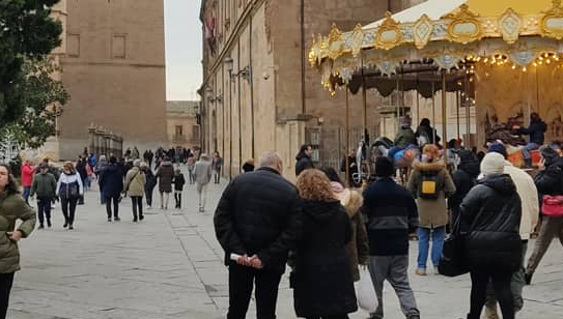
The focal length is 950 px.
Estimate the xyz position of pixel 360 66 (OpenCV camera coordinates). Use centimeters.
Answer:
(141, -166, 1685)

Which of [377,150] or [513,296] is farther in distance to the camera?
[377,150]

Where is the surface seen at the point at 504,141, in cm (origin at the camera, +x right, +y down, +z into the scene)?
(298, -24, 1270)

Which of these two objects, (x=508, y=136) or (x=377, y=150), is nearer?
(x=508, y=136)

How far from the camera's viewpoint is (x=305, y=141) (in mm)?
29878

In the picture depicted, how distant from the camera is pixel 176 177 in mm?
26974

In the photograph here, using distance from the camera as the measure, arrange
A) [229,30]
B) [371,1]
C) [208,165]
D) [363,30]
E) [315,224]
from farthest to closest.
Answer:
[229,30] → [371,1] → [208,165] → [363,30] → [315,224]

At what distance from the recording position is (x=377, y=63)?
1654cm

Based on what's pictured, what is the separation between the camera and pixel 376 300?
729 centimetres

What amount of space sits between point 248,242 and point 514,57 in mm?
9861

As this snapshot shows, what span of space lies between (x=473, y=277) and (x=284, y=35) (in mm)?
25320

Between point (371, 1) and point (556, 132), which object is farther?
point (371, 1)

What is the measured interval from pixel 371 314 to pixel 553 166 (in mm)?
4267

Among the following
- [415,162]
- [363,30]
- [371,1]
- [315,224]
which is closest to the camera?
[315,224]

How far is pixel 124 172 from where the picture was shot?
26911mm

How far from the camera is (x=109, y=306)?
9973 mm

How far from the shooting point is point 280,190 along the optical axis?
21.7ft

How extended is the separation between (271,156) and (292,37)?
25985 mm

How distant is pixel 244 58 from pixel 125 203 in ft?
47.3

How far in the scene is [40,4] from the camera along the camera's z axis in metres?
15.4

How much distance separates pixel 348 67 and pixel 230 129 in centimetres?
3235

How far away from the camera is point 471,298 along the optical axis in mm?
7900

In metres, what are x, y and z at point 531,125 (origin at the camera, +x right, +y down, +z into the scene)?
(4.31, -0.58, 16.37)
